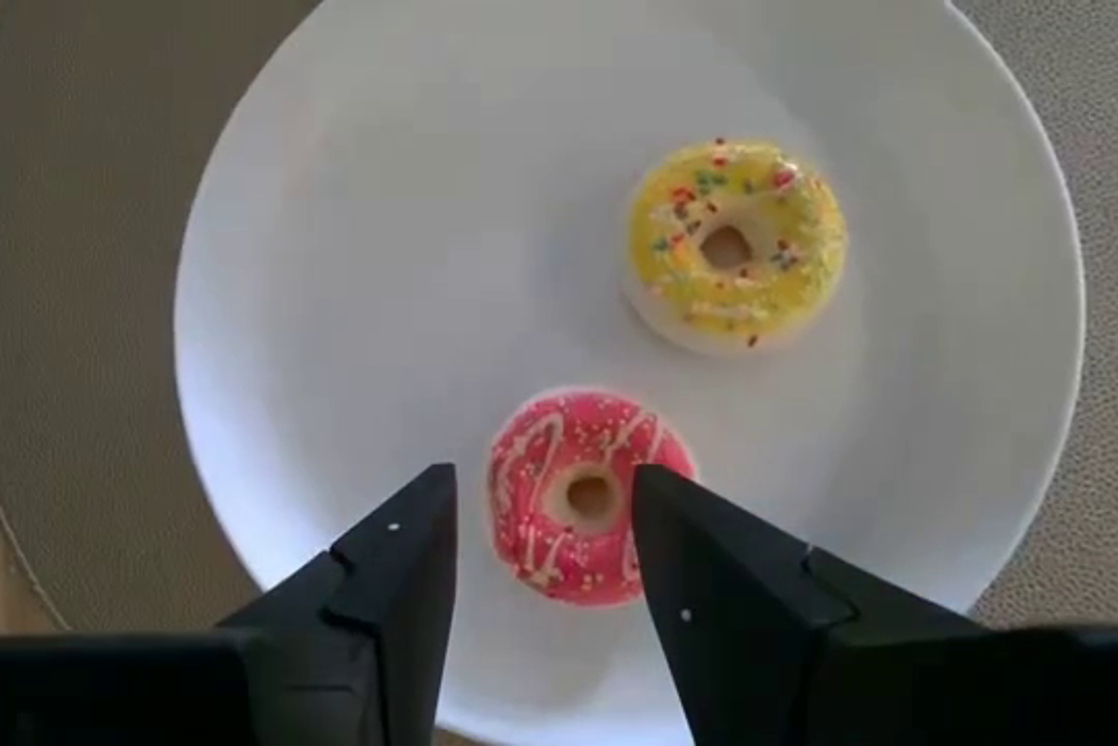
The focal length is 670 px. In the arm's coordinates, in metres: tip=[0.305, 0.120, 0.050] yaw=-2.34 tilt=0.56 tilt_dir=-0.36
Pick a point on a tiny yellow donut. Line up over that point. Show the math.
Tiny yellow donut: pixel (727, 237)
Going straight down, the gripper lands at: (580, 485)
Error right in the picture: about 0.032 m
Error up in the picture: about 0.053 m
Picture right, in the arm's axes = (cos(yaw), sin(yaw)) = (cos(-2.34), sin(-2.34)) = (-0.696, -0.718)
Picture up, in the arm's axes = (-sin(yaw), cos(yaw)) = (0.718, -0.696)
Move = error right * picture right + error up * picture up = 0.032 * (-0.696, -0.718) + 0.053 * (0.718, -0.696) = (0.016, -0.060) m
New position = tip + move = (0.305, 0.120) + (0.016, -0.060) = (0.321, 0.060) m
Distance to move = sqrt(0.016^2 + (-0.060)^2) = 0.062 m
Lined up before the move (within 0.02 m)? 0.062 >= 0.02, so no
